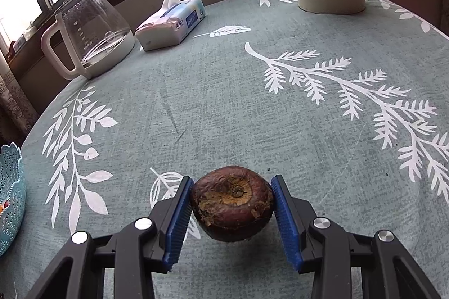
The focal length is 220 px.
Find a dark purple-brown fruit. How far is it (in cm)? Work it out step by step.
Location: (231, 199)
Opposite edges: (194, 216), (271, 190)
Apparent size = sqrt((271 - 194)^2 + (216 - 190)^2) = 81 px
Actual size: about 4.0 cm
Depth = focal length * actual size / apparent size = 220 * 4.0 / 81 = 10.9 cm
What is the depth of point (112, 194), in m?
0.172
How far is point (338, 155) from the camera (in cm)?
13.9
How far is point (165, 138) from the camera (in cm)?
20.2
